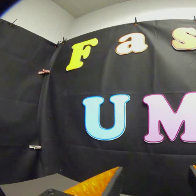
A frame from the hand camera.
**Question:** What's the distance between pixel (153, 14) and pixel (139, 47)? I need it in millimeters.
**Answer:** ~525 millimeters

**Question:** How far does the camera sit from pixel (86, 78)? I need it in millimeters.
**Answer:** 1014 millimeters from the camera.

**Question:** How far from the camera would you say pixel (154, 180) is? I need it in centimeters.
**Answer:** About 58.7 centimeters from the camera.

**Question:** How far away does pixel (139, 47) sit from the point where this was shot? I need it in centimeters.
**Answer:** 87.6 centimeters, roughly.

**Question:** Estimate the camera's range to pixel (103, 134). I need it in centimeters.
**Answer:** I'd estimate 82.7 centimeters.

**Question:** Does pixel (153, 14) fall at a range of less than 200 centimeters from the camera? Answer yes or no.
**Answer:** yes

